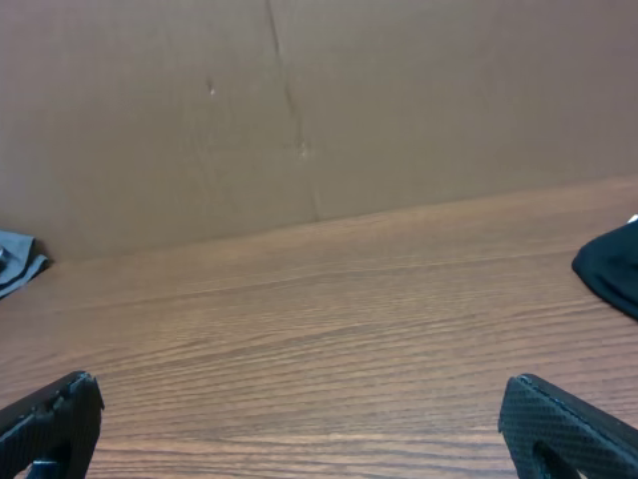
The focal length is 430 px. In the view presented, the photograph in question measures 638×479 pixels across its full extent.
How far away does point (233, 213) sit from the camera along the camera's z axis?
651 millimetres

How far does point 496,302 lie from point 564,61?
319mm

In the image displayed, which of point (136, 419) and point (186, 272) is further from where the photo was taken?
point (186, 272)

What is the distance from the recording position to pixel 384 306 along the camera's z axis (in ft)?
1.407

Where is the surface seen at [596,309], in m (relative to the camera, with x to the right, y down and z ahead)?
(0.229, 0.058, 0.364)

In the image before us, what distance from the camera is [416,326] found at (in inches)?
15.44

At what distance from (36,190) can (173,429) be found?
20.35 inches

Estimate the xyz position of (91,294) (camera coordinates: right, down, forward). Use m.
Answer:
(-0.322, 0.078, 0.592)

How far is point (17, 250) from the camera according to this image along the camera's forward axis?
0.680 metres

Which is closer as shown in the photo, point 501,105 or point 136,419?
point 136,419

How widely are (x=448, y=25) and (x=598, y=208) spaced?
27.5 centimetres

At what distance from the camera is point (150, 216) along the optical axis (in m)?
0.667

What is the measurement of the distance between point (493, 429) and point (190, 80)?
1.701 feet

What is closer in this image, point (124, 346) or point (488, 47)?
point (124, 346)

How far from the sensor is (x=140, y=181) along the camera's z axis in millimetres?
639

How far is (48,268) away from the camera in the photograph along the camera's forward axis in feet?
2.386

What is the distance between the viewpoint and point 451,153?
57.8 cm

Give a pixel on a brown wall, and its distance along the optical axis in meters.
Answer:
(305, 108), 0.568 meters
